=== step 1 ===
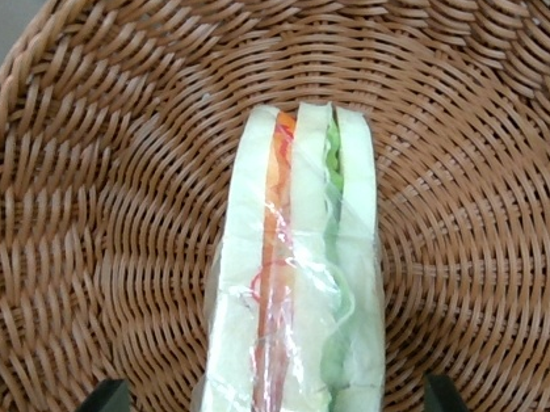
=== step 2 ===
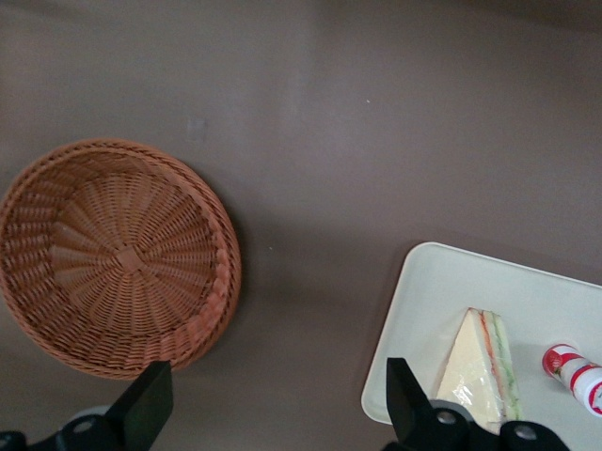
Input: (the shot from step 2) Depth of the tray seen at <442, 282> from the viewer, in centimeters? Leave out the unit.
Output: 48.2
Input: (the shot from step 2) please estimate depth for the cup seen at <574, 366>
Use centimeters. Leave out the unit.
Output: 44.4
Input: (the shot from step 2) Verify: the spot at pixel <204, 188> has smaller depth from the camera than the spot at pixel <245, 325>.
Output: Yep.
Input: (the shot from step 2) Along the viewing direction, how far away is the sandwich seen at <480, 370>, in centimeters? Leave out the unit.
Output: 43.5
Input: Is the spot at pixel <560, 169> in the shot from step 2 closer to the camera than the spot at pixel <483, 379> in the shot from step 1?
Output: Nope.
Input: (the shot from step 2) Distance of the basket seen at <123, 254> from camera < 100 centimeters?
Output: Yep.
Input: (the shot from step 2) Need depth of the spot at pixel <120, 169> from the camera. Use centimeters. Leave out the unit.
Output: 43.5
